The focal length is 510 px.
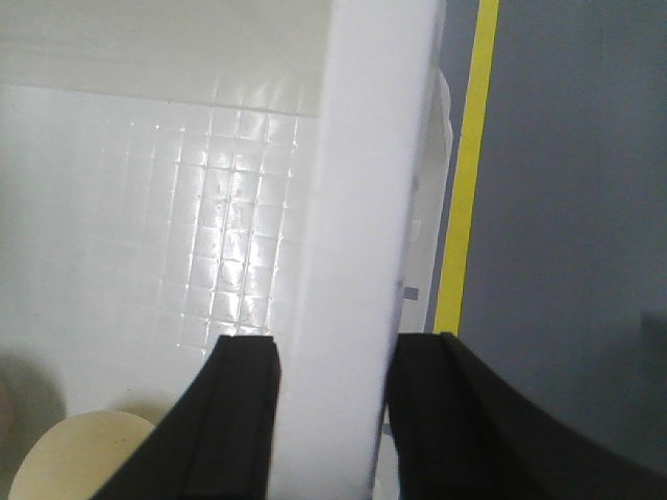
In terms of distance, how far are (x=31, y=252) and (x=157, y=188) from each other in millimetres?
105

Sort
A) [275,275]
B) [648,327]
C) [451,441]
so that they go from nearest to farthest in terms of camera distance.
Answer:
1. [451,441]
2. [275,275]
3. [648,327]

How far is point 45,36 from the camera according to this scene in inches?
10.25

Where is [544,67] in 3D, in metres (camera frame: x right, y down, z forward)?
(0.471, -0.370, 1.157)

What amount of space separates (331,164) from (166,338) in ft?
0.90

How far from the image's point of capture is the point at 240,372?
9.7cm

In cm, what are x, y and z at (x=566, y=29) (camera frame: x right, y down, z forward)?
(51.3, -44.8, 114.2)

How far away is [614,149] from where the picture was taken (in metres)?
1.11

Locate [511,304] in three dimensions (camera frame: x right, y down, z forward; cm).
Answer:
(39.4, 15.9, 114.3)

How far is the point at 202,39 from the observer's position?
0.752 feet

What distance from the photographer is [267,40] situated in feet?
0.72

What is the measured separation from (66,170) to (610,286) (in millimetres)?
1095

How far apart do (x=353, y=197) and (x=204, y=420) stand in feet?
0.15

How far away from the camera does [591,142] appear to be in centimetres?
112.1

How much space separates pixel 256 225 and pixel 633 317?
3.475 feet

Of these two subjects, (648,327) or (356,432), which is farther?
(648,327)

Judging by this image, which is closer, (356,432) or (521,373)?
(356,432)

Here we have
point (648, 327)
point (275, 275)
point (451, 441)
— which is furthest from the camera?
point (648, 327)

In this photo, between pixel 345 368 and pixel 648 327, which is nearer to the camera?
pixel 345 368

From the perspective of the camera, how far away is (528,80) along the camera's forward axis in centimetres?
115.3

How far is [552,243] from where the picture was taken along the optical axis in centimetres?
112.1

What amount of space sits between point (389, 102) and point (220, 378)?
0.06 meters

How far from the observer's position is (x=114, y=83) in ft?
1.01
